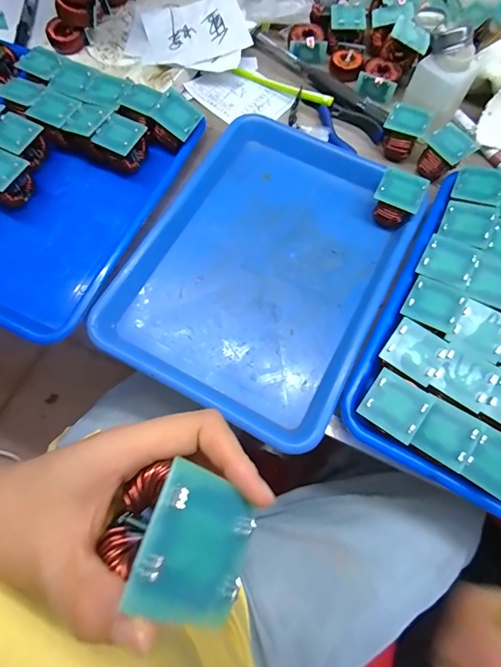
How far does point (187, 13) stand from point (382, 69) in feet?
0.900

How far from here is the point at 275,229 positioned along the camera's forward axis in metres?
0.415

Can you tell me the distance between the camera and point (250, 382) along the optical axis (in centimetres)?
35.3

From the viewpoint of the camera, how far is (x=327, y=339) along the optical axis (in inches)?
14.34

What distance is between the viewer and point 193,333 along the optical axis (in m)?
0.368

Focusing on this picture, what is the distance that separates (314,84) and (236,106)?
0.119 metres

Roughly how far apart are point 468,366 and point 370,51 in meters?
0.470

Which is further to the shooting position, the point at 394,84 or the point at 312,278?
the point at 394,84

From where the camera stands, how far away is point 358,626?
0.351 meters

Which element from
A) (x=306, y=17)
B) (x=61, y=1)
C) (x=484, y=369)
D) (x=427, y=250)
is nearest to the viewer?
(x=484, y=369)

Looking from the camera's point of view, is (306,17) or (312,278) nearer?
(312,278)

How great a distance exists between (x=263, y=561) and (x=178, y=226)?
395mm

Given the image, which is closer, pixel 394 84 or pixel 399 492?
pixel 399 492

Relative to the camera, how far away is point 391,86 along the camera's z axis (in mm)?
452

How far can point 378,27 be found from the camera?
46.2cm

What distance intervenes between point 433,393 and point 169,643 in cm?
25.5

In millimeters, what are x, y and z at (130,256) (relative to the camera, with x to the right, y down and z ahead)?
(-125, -80, 366)

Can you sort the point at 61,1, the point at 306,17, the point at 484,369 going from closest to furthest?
the point at 484,369 < the point at 61,1 < the point at 306,17

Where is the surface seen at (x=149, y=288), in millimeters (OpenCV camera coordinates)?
(-109, -49, 380)

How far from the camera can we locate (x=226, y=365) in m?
0.357

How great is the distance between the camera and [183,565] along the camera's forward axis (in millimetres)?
120

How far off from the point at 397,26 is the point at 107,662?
66.5cm

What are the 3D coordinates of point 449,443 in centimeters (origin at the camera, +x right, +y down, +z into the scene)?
(15.9, 8.8, 28.5)
